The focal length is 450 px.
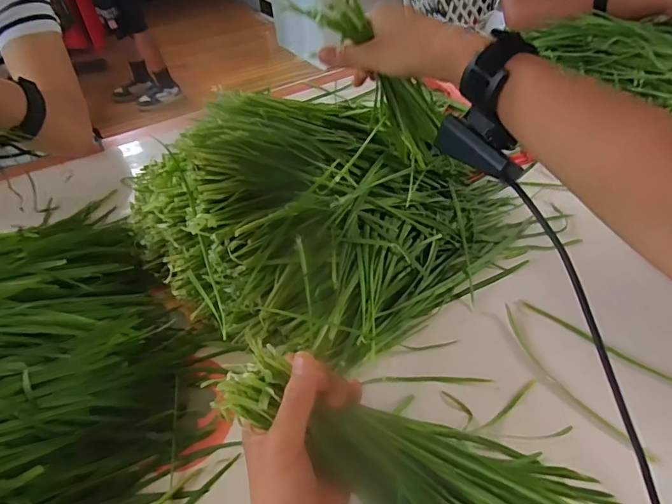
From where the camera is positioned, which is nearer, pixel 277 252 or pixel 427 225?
pixel 277 252

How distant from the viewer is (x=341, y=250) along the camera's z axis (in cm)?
42.2

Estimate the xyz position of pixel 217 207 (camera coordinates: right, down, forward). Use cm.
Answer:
(-11.0, -4.1, 41.6)

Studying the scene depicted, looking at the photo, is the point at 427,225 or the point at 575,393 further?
the point at 427,225

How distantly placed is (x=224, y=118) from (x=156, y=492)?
348 mm

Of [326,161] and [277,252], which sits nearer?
[277,252]

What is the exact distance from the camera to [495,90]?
12.15 inches

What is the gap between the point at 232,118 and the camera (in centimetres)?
47.3

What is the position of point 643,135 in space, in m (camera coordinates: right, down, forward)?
(0.160, -0.061, 0.235)

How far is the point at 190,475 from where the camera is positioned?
347 mm

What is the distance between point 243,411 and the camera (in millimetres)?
283

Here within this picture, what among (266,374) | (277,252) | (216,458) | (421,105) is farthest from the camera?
(421,105)

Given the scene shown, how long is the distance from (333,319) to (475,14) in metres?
1.417

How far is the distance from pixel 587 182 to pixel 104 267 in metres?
0.419

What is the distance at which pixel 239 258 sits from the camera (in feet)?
1.313

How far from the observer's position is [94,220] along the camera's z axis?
0.557m

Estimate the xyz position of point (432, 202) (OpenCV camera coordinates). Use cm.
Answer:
(10.5, -5.4, 49.1)

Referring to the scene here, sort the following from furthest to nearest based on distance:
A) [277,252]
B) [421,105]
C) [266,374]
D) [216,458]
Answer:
[421,105]
[277,252]
[216,458]
[266,374]

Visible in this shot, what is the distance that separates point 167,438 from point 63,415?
79mm

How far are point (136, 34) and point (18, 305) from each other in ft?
6.944

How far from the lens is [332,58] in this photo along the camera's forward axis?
0.403 m

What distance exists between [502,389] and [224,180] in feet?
1.016

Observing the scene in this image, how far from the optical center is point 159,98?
2260 mm
